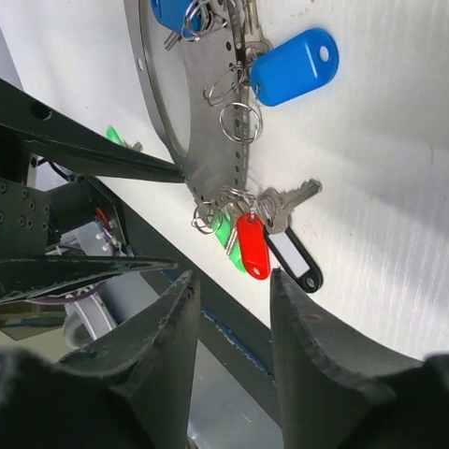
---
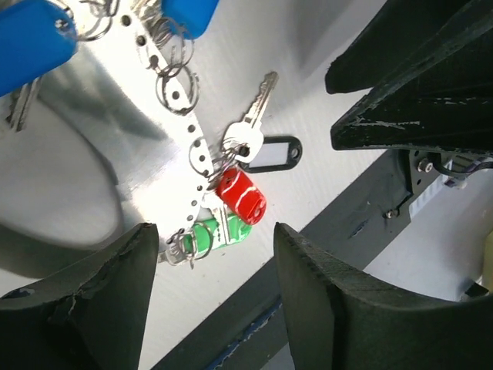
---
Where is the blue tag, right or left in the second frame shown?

Left.

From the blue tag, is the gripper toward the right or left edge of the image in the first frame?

Left.

